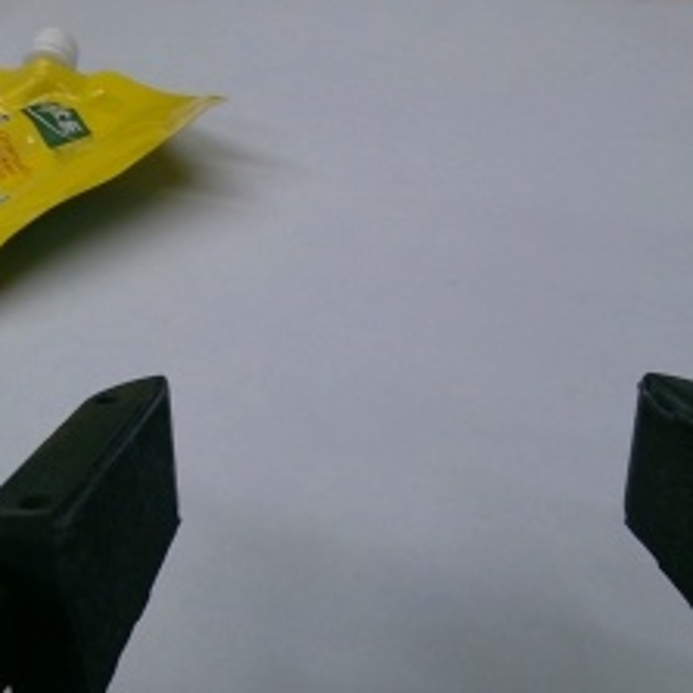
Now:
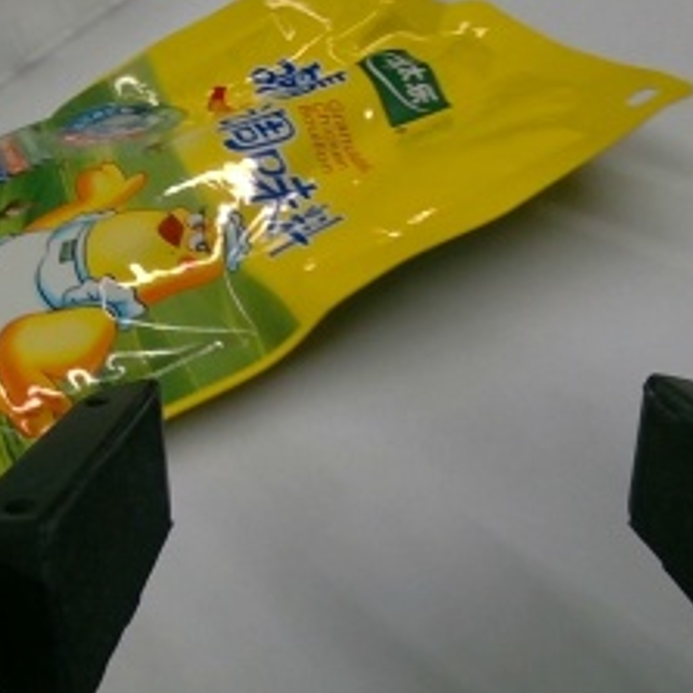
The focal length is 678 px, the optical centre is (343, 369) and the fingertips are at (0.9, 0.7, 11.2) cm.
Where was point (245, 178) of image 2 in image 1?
out of view
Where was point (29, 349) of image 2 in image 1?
out of view
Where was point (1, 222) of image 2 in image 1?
out of view
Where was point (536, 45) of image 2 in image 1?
[146, 92]
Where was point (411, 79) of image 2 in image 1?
[61, 117]
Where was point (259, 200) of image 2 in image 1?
out of view
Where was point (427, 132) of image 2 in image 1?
[75, 149]
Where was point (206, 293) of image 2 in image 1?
out of view
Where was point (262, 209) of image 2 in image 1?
out of view
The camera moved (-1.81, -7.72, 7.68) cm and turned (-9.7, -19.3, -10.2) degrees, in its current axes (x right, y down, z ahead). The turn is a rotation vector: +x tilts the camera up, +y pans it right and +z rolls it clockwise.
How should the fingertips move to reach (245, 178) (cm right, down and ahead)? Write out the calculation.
In image 1: out of view, so can't triangulate
Depth ≈ 18.3 cm
Right of the camera = (x - centre x) * depth / focal length = (245 - 343) * 18.3 / 678 = -2.6 cm
Down from the camera = (y - centre y) * depth / focal length = (178 - 369) * 18.3 / 678 = -5.2 cm
From the fingertips = (right, down, depth) - fingertips = (-2.6, -5.2, 18.3) - (0.9, 0.7, 11.2) = (-3.5, -5.9, 7.1) cm
Is that point where the fingertips would close? no
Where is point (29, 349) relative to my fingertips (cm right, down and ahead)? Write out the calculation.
In image 1: out of view, so can't triangulate
Depth ≈ 16.2 cm
Right of the camera = (x - centre x) * depth / focal length = (29 - 343) * 16.2 / 678 = -7.5 cm
Down from the camera = (y - centre y) * depth / focal length = (349 - 369) * 16.2 / 678 = -0.5 cm
From the fingertips = (right, down, depth) - fingertips = (-7.5, -0.5, 16.2) - (0.9, 0.7, 11.2) = (-8.4, -1.2, 5.0) cm
Is that point where the fingertips would close? no
